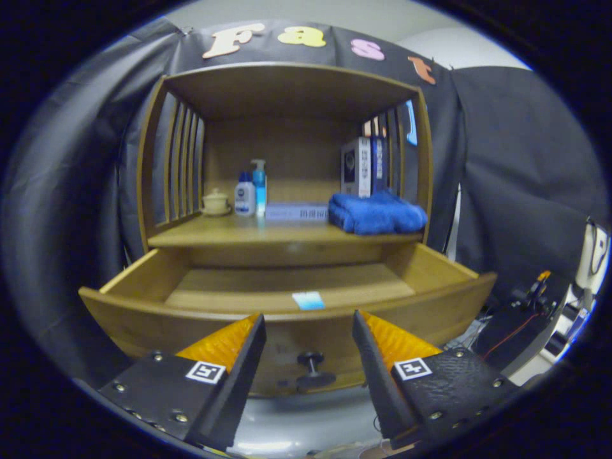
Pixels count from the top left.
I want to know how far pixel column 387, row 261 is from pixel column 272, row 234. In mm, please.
289
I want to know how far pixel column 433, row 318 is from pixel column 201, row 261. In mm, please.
470
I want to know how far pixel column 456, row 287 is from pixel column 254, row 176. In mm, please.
543
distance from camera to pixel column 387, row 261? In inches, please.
18.4
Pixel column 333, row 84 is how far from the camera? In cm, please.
34.1
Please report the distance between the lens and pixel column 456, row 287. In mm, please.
186
